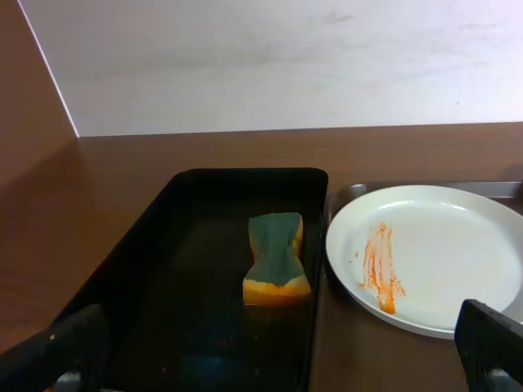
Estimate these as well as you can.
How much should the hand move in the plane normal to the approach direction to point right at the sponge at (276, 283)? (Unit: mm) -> You'd move 7 mm to the left and 114 mm down.
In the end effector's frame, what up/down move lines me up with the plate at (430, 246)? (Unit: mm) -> In gripper coordinates, the vertical correction needed to align with the plate at (430, 246) is 117 mm down.
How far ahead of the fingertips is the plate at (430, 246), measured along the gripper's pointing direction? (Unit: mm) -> 209 mm along the approach axis.
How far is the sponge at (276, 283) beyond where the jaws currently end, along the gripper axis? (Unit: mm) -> Roughly 152 mm.
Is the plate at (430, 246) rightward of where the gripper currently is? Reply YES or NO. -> YES
